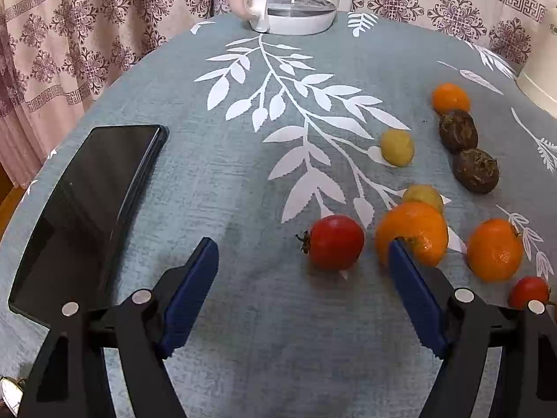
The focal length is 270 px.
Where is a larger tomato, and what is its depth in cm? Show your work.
Location: (334, 241)
Endpoints: (311, 261), (358, 224)
Span in pixels = √((358 - 311)² + (261 - 224)²) = 60 px
Physical span ≈ 2.9 cm
Depth = focal length × physical span / span in pixels = 270 × 2.9 / 60 = 13.1 cm
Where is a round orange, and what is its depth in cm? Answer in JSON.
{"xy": [415, 221], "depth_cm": 12.4}
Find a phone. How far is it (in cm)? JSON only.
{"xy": [73, 249], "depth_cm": 11.2}
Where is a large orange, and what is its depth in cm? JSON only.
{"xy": [447, 97], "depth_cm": 23.5}
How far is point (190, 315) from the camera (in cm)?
7.7
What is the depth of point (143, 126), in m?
0.189
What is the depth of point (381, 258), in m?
0.136
